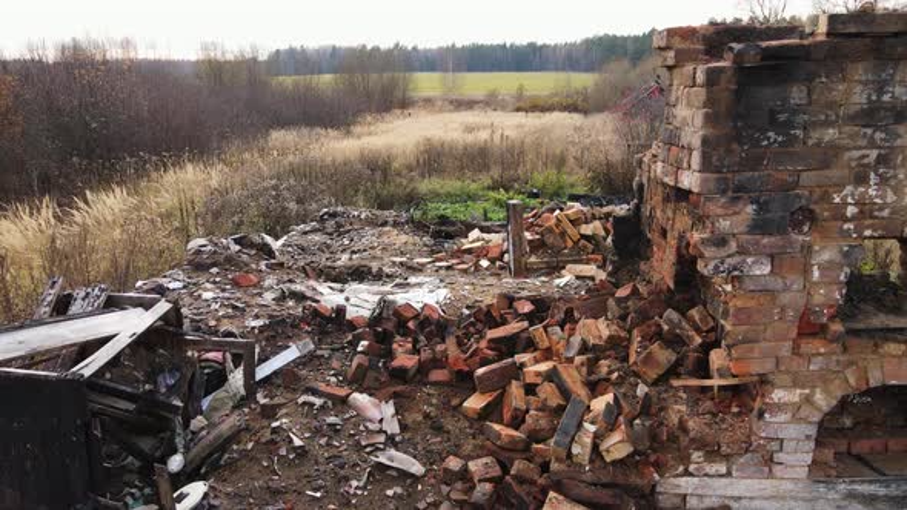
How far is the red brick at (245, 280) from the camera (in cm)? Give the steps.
Opposite edges: (231, 280), (260, 280)
Actual span ~ 28.8 cm
Apparent span = 260 - 231 = 29 px
Focal length ~ 630 px
Distance = focal length * actual span / apparent span = 630 * 28.8 / 29 = 625.7 cm
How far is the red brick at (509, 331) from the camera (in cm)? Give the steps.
Opposite edges: (484, 338), (528, 324)
Actual span ~ 34.3 cm
Apparent span = sqrt((528 - 484)**2 + (338 - 324)**2) = 46 px
Distance = focal length * actual span / apparent span = 630 * 34.3 / 46 = 469.8 cm
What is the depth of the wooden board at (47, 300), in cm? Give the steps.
Opposite edges: (58, 276), (40, 319)
Actual span ~ 33.6 cm
Apparent span = sqrt((58 - 40)**2 + (319 - 276)**2) = 47 px
Distance = focal length * actual span / apparent span = 630 * 33.6 / 47 = 450.4 cm
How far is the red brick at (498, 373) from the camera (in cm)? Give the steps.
Opposite edges: (474, 384), (518, 369)
Actual span ~ 31.2 cm
Apparent span = sqrt((518 - 474)**2 + (384 - 369)**2) = 46 px
Distance = focal length * actual span / apparent span = 630 * 31.2 / 46 = 427.3 cm
